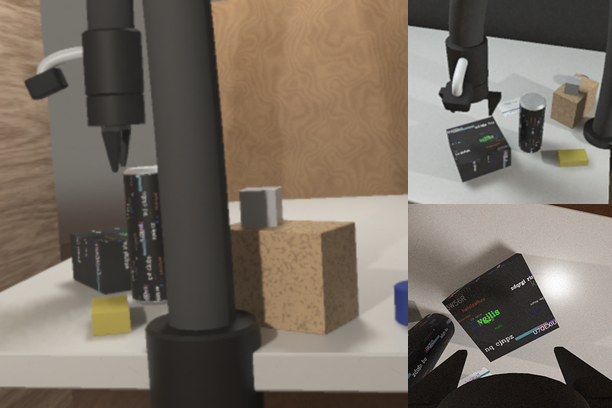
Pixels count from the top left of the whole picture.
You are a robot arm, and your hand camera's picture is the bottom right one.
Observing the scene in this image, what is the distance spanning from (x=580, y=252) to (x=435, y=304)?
23.1 centimetres

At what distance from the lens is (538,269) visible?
0.21m

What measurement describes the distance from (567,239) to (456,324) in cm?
21.4

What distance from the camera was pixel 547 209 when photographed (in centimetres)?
18.6

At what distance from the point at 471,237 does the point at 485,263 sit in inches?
1.49

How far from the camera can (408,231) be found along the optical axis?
0.615 feet

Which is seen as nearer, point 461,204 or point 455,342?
point 461,204

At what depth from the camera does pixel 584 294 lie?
9.07 inches

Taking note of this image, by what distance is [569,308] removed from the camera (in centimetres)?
23.8

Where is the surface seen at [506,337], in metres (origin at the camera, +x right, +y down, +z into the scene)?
(-0.005, 0.042, 0.188)

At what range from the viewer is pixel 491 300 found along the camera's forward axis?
6.64 inches

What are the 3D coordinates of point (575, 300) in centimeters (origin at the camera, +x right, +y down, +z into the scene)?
(10.7, -0.9, 23.3)

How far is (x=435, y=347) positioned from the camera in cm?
17.3

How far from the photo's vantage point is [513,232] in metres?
0.19

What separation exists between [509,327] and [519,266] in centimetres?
7.6
